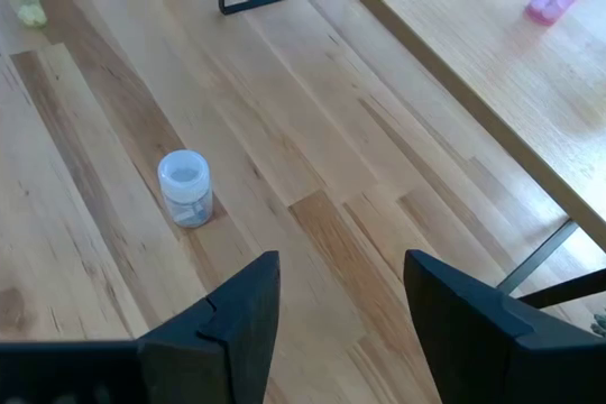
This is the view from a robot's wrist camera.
**Imagine looking back at the camera from the far side of the scene. Would the pink bottle located at x=547, y=16 be on your right or left compared to the white round cap located at x=183, y=164?**
left

**Moving sideways at a steady speed, the white round cap located at x=183, y=164 would exit the picture slowest by heading which way, right or left?**
right

**Counting pixel rows from the top of the image, which of the pink bottle located at x=547, y=16 or the white round cap located at x=183, y=164 has the lower row index?**
the pink bottle

